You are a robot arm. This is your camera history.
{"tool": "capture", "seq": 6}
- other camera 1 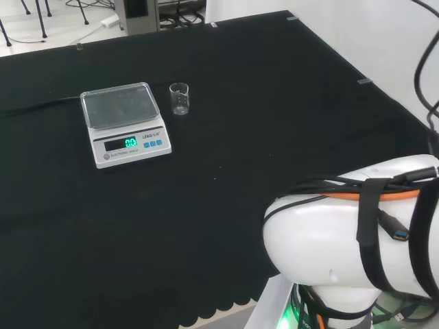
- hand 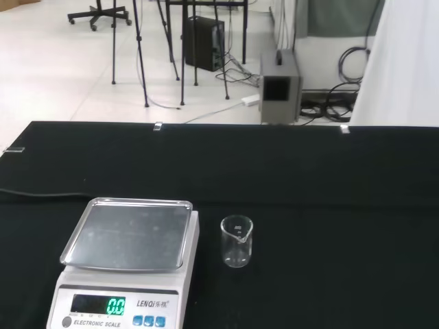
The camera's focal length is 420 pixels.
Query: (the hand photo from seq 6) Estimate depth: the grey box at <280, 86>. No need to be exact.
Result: 2328 mm
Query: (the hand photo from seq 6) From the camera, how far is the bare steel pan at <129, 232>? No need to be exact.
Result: 677 mm
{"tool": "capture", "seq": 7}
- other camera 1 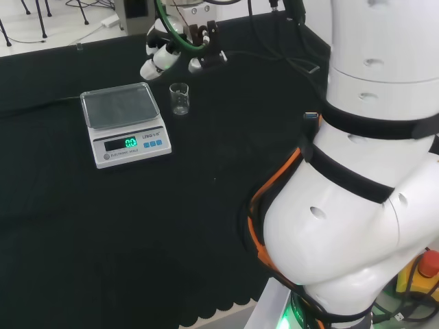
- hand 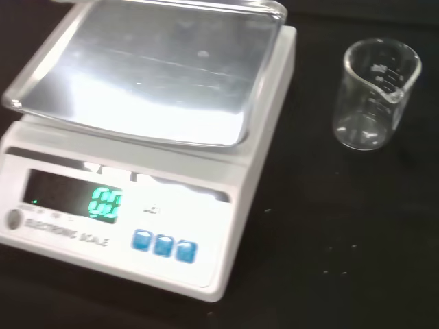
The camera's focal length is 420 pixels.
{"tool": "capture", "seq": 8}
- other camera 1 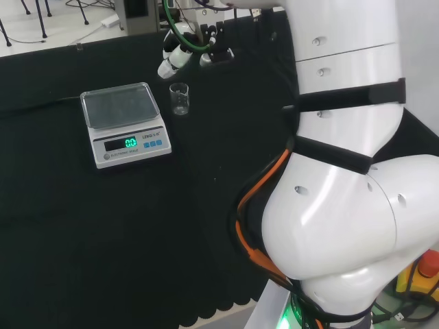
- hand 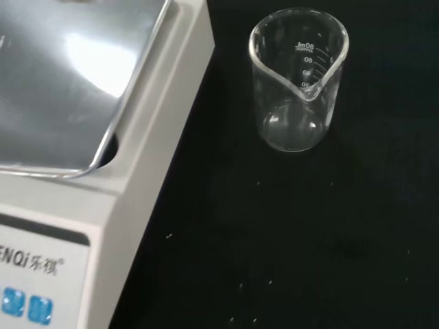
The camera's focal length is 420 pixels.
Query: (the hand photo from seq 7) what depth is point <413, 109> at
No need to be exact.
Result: 376 mm
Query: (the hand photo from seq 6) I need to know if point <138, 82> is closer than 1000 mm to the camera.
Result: no
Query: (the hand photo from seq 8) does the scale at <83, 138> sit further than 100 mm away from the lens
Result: yes
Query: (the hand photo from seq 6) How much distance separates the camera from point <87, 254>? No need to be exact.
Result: 636 mm
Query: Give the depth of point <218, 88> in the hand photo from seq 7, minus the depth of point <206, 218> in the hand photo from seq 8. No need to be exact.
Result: 41 mm
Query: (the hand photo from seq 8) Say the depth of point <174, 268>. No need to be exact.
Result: 252 mm
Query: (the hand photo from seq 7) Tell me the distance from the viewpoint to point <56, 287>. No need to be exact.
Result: 303 mm
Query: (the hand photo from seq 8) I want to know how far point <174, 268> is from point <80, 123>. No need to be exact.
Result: 100 mm
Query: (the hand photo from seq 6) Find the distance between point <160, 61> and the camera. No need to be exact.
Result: 3460 mm
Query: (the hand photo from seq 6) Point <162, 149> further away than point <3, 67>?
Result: no
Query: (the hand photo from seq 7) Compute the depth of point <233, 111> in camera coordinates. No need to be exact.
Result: 294 mm
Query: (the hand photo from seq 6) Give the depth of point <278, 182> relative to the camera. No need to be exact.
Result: 915 mm
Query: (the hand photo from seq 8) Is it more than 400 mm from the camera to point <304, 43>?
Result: no
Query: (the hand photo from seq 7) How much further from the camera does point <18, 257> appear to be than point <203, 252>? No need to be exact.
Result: 45 mm
